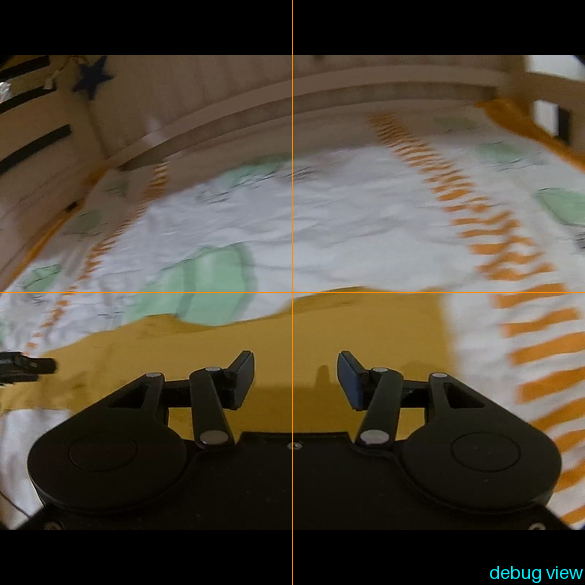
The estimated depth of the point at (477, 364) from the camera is 7.0 inches.
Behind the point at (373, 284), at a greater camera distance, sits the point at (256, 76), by 20.3 inches.
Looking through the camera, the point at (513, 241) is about 9.6 inches away.
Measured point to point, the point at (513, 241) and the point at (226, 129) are 42.6 inches apart.
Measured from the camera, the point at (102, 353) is 12.3 inches away.
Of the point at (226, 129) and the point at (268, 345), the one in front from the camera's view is the point at (268, 345).
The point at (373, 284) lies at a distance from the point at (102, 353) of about 14.5 inches.
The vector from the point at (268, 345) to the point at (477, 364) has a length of 7.2 inches.
